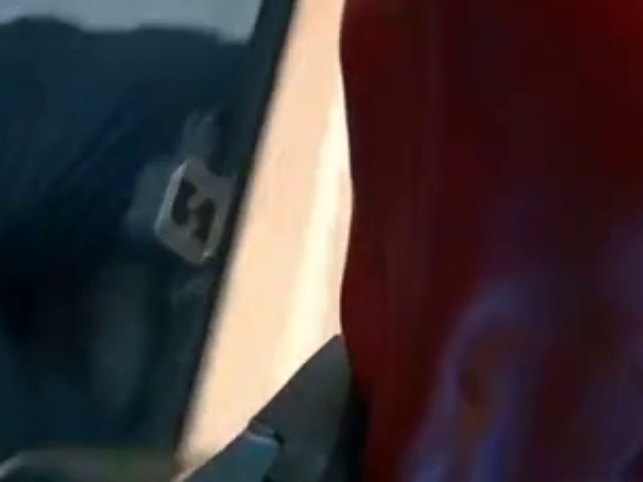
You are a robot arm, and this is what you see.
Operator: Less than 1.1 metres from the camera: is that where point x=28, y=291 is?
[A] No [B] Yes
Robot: B
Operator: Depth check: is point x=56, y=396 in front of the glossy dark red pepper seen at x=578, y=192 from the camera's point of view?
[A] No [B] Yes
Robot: A
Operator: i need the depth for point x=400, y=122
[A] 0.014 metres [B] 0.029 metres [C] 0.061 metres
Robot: C
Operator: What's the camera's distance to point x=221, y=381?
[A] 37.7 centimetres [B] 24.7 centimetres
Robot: A
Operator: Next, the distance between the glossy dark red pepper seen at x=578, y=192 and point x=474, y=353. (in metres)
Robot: 0.018 metres
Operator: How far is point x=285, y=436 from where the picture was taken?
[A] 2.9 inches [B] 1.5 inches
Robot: A
